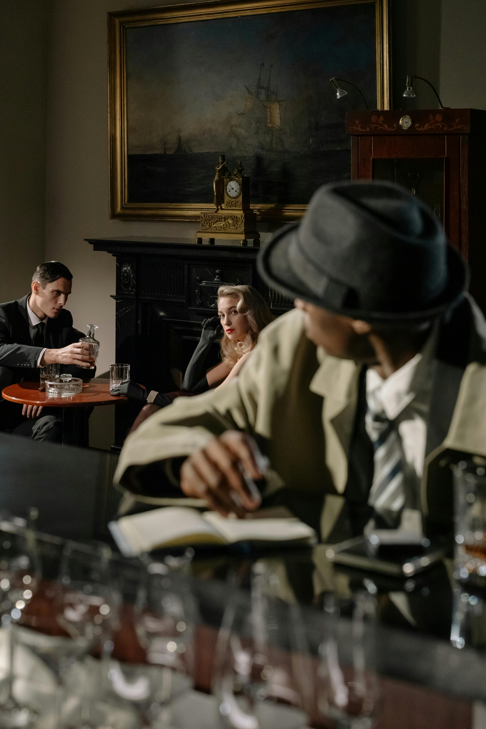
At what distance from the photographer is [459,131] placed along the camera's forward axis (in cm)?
368

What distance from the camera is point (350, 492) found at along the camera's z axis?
1526 mm

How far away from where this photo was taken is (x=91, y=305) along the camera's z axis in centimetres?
607

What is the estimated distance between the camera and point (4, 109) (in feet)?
19.3

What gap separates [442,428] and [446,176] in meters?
2.64

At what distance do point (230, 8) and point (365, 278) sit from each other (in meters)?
4.43

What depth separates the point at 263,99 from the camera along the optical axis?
16.7ft

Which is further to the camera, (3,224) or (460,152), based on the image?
(3,224)

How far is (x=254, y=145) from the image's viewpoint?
5.16 m

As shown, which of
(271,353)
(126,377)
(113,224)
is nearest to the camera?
(271,353)

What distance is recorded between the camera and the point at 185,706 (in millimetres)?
882

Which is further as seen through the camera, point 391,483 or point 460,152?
point 460,152

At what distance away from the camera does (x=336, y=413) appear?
4.98ft

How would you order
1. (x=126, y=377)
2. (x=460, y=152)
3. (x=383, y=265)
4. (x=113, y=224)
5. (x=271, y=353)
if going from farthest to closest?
1. (x=113, y=224)
2. (x=126, y=377)
3. (x=460, y=152)
4. (x=271, y=353)
5. (x=383, y=265)

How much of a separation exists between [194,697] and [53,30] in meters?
6.13

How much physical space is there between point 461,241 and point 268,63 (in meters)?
2.10

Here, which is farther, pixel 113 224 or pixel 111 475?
pixel 113 224

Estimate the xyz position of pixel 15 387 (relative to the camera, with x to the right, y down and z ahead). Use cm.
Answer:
(-137, 14, 464)

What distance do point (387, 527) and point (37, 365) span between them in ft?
12.1

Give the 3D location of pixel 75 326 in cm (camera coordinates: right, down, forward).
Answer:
(-134, -31, 616)

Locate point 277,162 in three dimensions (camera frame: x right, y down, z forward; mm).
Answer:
(228, -1334, 5074)

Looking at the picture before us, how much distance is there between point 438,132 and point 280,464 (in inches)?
106

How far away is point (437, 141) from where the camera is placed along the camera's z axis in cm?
375
